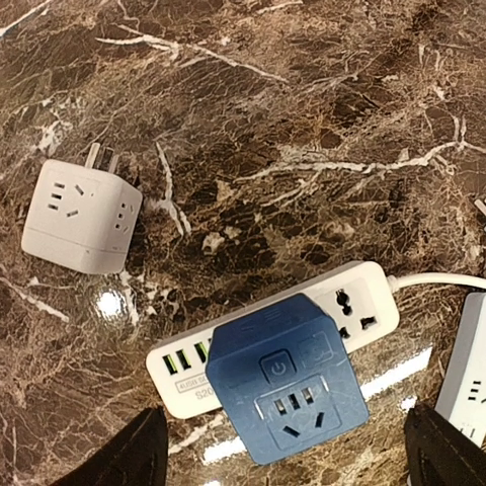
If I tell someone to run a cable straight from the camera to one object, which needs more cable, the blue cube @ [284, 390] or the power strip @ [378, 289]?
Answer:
The power strip
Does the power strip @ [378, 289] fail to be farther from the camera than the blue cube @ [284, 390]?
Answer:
No
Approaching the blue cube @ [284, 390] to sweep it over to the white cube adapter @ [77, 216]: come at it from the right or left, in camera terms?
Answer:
Right
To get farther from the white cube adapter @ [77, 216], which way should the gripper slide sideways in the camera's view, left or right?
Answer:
Right
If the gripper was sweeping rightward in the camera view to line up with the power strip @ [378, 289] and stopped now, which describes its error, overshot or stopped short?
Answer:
Stopped short
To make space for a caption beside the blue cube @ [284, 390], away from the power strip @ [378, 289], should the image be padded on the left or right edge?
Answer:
Left
